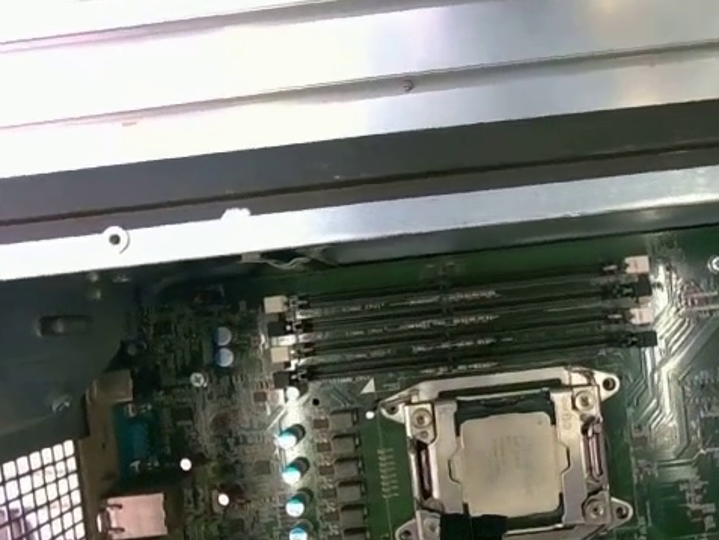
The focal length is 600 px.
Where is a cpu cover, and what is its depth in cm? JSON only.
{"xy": [431, 456], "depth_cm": 25.0}
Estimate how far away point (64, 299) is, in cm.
18.0
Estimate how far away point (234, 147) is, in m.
0.281
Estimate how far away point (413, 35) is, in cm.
27.9
